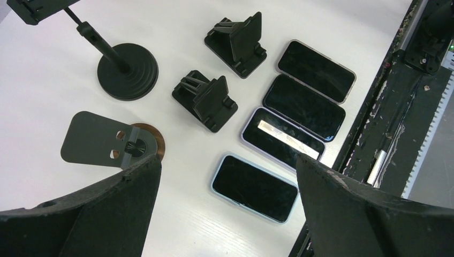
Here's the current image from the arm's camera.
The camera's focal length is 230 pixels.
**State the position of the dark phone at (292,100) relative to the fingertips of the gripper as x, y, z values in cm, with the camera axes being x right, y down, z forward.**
11.9, -7.3, 28.9

